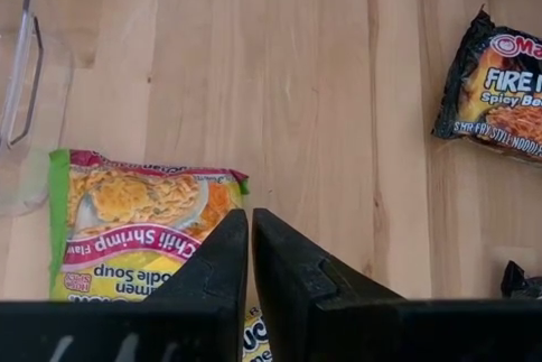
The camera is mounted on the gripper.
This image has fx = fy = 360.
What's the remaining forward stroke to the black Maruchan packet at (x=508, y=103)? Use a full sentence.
In the pointing direction, the distance still to close between the jaws and the black Maruchan packet at (x=508, y=103) is 18.8 cm.

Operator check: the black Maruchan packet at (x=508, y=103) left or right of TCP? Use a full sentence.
The side of the gripper that the black Maruchan packet at (x=508, y=103) is on is the right.

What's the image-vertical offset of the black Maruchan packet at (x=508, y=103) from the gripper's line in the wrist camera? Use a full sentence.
To line the gripper up with the black Maruchan packet at (x=508, y=103) in its own frame, it must move 0.2 cm up.

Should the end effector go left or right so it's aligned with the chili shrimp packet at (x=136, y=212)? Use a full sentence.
The lateral correction needed for the chili shrimp packet at (x=136, y=212) is to the left.

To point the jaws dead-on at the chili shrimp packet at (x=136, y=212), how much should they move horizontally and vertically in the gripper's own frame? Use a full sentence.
Aligning the claw with the chili shrimp packet at (x=136, y=212) in gripper coordinates takes 6.9 cm left and 5.9 cm down.

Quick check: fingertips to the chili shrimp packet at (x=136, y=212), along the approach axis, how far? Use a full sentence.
Along the tool axis, the chili shrimp packet at (x=136, y=212) sits beyond the tool tip by 12.1 cm.

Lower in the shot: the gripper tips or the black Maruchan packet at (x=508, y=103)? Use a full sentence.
In the shot, the gripper tips appear lower than the black Maruchan packet at (x=508, y=103).

